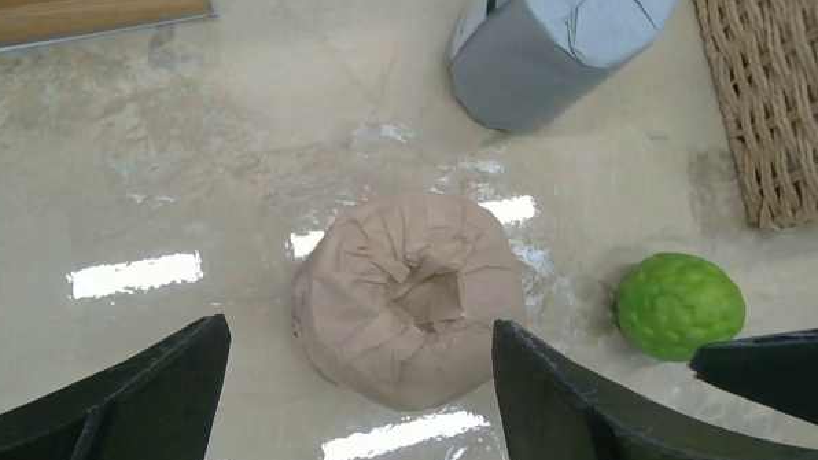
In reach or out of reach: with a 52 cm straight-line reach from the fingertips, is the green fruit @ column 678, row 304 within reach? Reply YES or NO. YES.
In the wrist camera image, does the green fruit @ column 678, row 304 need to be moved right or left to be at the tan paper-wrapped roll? Left.
